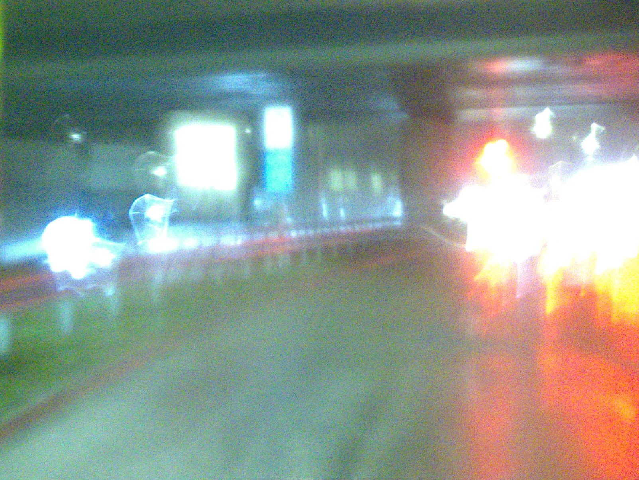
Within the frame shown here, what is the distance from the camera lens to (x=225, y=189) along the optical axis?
2946 cm

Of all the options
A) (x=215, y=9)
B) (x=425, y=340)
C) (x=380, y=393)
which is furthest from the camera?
(x=215, y=9)

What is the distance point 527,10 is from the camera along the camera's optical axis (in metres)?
32.6

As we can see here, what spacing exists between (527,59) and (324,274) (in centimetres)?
897

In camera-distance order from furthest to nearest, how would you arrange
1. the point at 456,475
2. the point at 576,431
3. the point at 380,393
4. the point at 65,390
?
1. the point at 380,393
2. the point at 65,390
3. the point at 576,431
4. the point at 456,475

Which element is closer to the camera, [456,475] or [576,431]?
[456,475]

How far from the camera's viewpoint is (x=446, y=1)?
31136 millimetres

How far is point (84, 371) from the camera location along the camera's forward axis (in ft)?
39.3

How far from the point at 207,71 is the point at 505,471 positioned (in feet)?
93.3

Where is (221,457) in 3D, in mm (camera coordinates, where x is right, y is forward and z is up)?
(-623, 8679, -1363)

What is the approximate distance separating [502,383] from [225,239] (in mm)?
17186

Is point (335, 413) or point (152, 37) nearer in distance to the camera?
point (335, 413)

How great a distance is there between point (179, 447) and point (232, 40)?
2751cm

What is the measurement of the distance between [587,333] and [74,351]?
7.05 m

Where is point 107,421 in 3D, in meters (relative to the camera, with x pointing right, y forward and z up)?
(-1.58, 10.19, -1.34)

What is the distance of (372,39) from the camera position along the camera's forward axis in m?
34.1

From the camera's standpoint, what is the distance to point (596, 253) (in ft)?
127

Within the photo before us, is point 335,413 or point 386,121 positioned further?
point 386,121

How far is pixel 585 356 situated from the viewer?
1487cm

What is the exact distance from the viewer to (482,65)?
108 ft

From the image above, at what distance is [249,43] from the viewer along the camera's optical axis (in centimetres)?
3543

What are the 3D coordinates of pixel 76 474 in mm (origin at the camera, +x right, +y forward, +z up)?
(-1453, 8196, -1392)

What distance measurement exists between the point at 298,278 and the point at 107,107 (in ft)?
34.1
